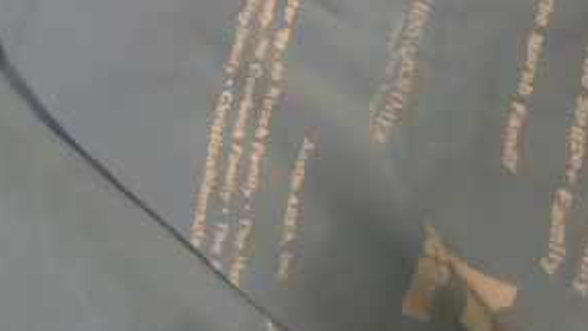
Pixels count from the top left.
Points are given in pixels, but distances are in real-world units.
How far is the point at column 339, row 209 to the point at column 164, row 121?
3.0 inches
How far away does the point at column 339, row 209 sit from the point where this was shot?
10.3 inches
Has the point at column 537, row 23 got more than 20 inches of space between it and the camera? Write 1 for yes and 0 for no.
0
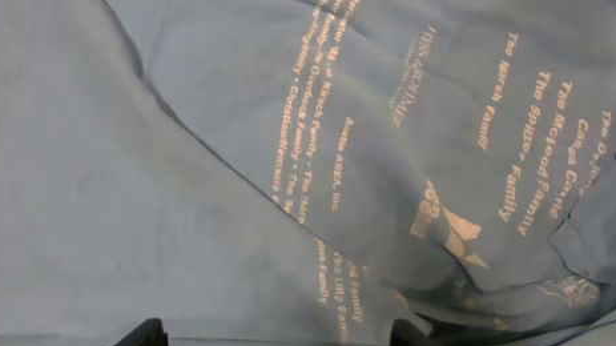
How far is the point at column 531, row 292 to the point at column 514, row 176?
3.0 inches
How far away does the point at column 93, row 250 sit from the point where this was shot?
8.1 inches
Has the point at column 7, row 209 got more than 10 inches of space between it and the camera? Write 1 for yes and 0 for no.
0
